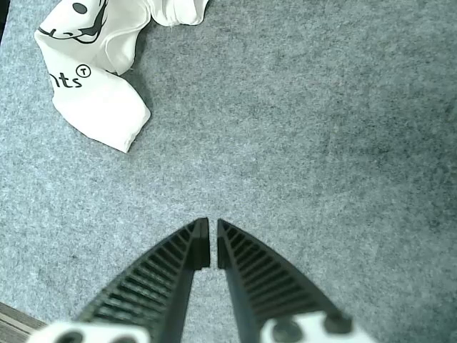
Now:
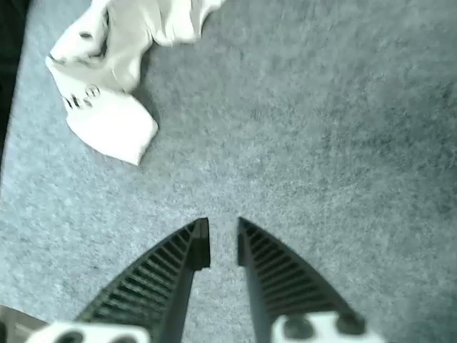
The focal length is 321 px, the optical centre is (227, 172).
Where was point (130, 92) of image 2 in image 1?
[123, 75]
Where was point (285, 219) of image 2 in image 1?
[275, 222]
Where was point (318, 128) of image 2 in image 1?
[318, 131]
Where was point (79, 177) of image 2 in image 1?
[62, 161]
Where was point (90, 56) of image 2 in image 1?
[82, 32]
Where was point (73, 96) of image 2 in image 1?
[61, 74]
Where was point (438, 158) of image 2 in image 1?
[434, 173]
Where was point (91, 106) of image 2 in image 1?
[80, 86]
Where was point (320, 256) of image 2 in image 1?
[307, 261]
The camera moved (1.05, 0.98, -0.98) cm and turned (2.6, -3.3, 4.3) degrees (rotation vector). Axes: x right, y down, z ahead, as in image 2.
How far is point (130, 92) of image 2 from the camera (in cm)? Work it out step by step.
Same point in image 1: (123, 75)
Lens distortion: small
Corrected for the turn = (123, 75) rotated by (-2.6, 3.3, -4.3) degrees = (138, 99)
Disparity in x = 138 - 130 = 8 px, too small to triangulate
Depth ≈ 34.0 cm
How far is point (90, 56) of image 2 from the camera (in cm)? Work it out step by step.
Same point in image 1: (82, 32)
Lens distortion: small
Corrected for the turn = (82, 32) rotated by (-2.6, 3.3, -4.3) degrees = (97, 62)
Disparity in x = 97 - 90 = 7 px, too small to triangulate
Depth ≈ 28.4 cm
